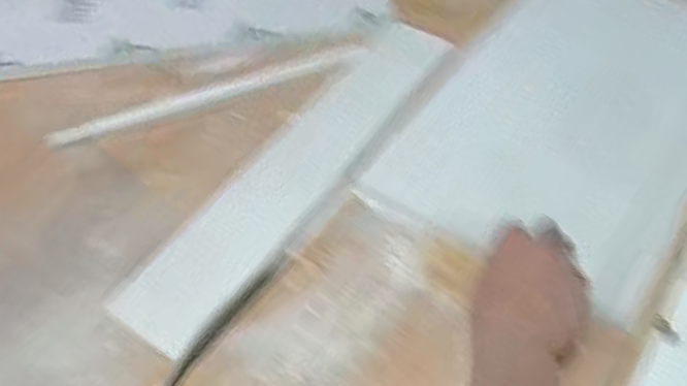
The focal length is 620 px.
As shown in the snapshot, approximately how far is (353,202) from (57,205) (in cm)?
29.0

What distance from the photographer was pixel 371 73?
0.69 meters

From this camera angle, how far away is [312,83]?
68.4 centimetres

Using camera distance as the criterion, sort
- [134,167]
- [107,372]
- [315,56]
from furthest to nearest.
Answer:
1. [315,56]
2. [134,167]
3. [107,372]

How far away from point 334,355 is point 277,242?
118 millimetres

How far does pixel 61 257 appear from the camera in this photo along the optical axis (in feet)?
1.88

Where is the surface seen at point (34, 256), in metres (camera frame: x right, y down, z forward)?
(-0.287, 0.059, 0.575)

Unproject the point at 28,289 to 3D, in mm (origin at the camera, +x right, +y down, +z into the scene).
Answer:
(-282, 86, 554)

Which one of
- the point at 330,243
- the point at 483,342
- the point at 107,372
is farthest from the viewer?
the point at 330,243

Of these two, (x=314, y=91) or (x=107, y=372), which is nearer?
(x=107, y=372)

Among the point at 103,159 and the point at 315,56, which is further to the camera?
the point at 315,56

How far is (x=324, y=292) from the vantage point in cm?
53.9

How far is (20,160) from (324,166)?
0.32 metres

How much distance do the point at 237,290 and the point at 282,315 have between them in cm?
4.6

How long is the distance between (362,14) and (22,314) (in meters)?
0.49

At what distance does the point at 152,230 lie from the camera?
0.58 meters

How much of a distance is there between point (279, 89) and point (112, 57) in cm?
20.7

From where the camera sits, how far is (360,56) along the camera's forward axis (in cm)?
71.4

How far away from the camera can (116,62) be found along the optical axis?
2.367 feet

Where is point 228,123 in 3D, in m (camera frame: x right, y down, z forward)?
(-0.123, -0.075, 0.664)

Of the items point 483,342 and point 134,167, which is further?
point 134,167

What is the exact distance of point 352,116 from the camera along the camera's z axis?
648 millimetres

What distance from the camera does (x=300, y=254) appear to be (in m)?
0.56
